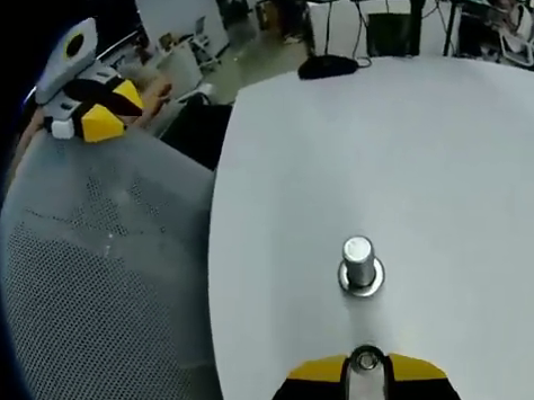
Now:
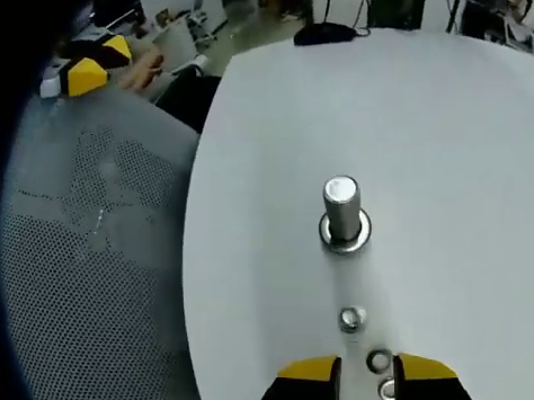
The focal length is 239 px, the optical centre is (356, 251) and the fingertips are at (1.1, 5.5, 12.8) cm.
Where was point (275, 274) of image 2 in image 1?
[297, 312]
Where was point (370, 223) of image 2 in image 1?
[383, 270]
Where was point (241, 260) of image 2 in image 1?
[264, 298]
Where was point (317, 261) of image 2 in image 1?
[335, 302]
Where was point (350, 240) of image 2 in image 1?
[366, 286]
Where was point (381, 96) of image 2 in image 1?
[387, 134]
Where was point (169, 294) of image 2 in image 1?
[189, 313]
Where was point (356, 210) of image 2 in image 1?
[371, 262]
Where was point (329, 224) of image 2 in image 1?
[347, 272]
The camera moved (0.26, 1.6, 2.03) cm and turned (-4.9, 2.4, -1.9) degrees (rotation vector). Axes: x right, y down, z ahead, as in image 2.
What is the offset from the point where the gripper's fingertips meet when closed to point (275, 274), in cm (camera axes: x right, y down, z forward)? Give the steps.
Match in image 1: (297, 312)
Lens distortion: too large to triangulate
Depth: about 17.4 cm
Right of the camera: about -6.1 cm
Down from the camera: about 1.7 cm
From the fingertips = (right, down, depth) - fingertips = (-6.1, 1.7, 17.4) - (1.1, 5.5, 12.8) = (-7.2, -3.8, 4.6) cm
Would closing now pinch that exact spot? no
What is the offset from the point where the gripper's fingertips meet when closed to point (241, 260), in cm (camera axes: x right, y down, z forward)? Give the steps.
Match in image 1: (264, 298)
Lens distortion: too large to triangulate
Depth: about 17.7 cm
Right of the camera: about -9.2 cm
Down from the camera: about 0.8 cm
From the fingertips = (right, down, depth) - fingertips = (-9.2, 0.8, 17.7) - (1.1, 5.5, 12.8) = (-10.3, -4.7, 4.9) cm
Would closing now pinch that exact spot? no
